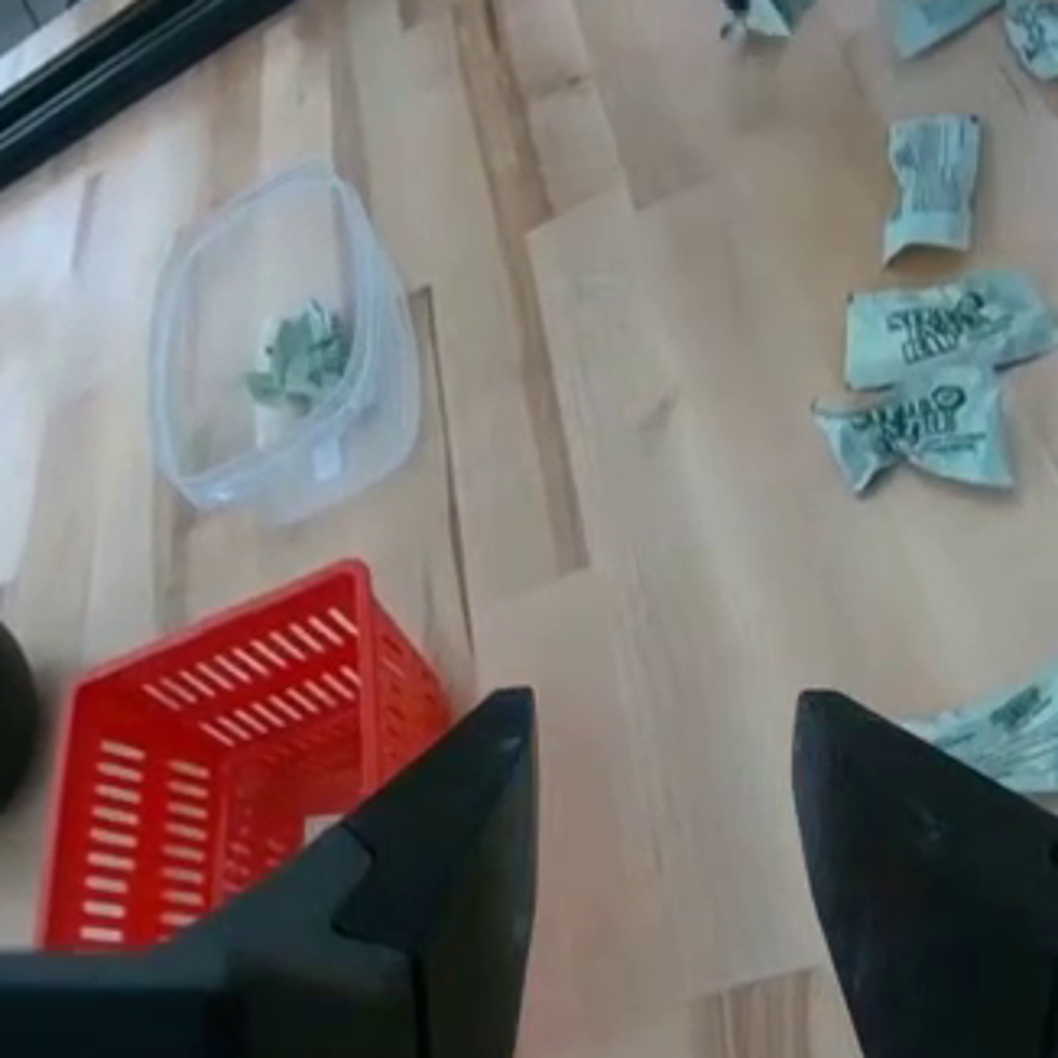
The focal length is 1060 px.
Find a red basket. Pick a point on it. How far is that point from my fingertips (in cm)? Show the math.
Where the fingertips would meet: pixel (670, 736), depth ≈ 11.0 cm
Red basket: pixel (245, 725), depth ≈ 33.6 cm
Forward = object depth − fingertip depth = 33.6 − 11.0 = 22.6 cm
Right of the fingertips ≈ -11.5 cm
Down from the fingertips ≈ 3.6 cm
Distance = √(forward² + right² + down²) = √(22.6² + (-11.5)² + 3.6²) = 25.6 cm
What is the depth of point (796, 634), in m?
0.283
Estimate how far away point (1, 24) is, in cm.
316.6
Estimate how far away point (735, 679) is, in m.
0.285
